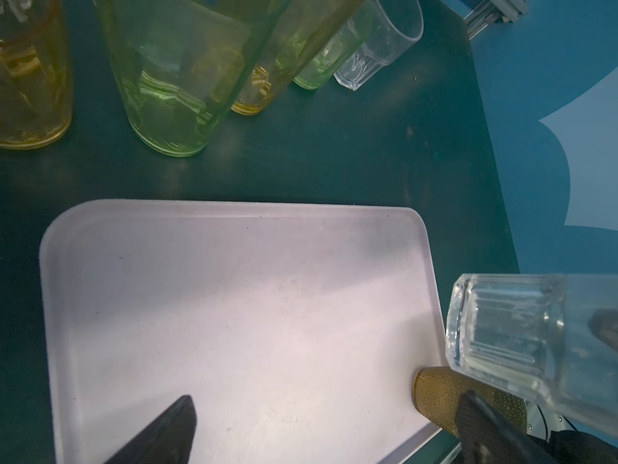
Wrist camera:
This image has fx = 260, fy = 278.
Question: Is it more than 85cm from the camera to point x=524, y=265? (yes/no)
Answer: no

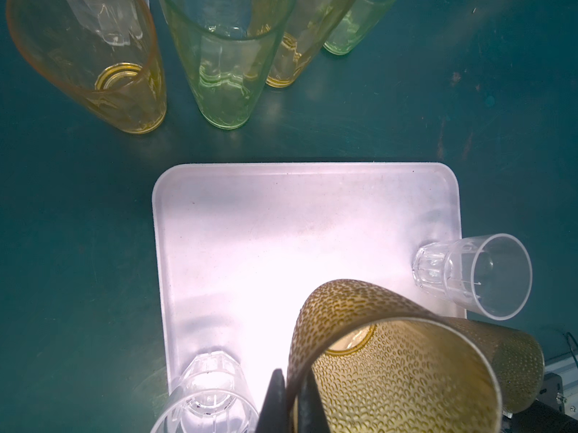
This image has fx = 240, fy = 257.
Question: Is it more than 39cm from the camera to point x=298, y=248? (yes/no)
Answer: no

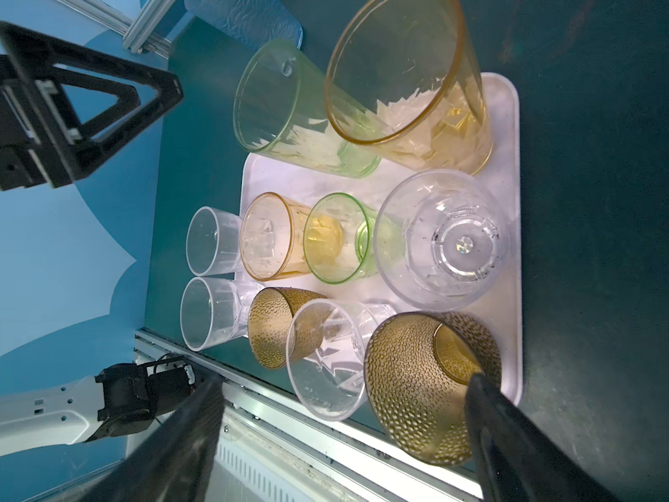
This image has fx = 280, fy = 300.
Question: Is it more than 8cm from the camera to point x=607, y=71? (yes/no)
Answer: yes

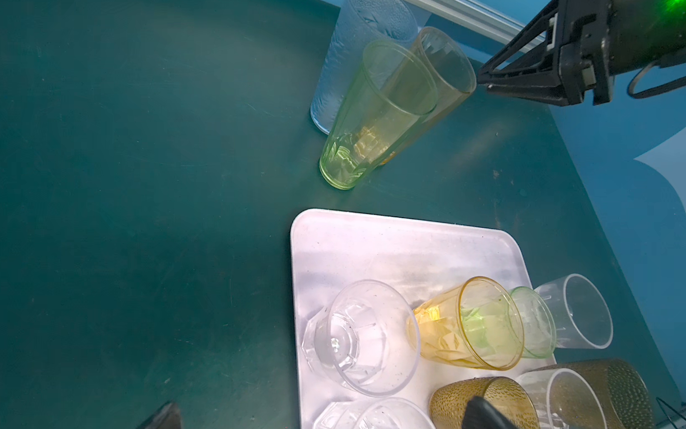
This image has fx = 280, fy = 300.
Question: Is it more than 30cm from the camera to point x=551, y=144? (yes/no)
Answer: yes

